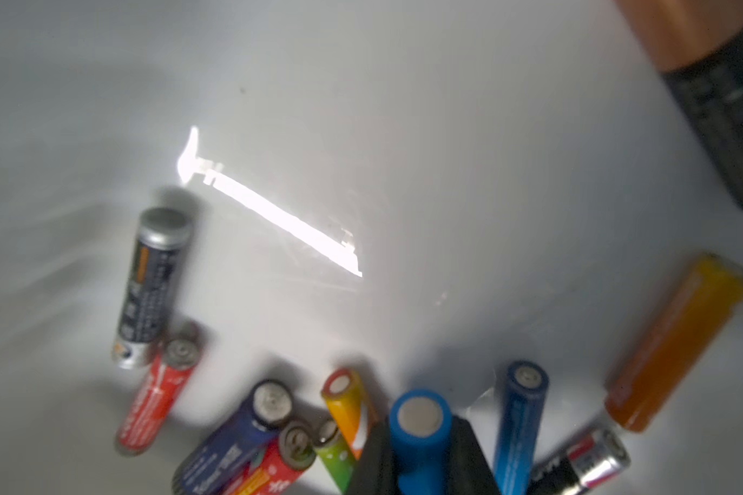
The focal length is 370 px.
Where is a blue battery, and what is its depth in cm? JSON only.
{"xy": [224, 453], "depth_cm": 10.8}
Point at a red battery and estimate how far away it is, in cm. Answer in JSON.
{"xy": [174, 362], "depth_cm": 9.5}
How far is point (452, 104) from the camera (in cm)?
7.0
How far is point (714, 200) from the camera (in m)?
0.073
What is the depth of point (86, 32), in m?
0.065
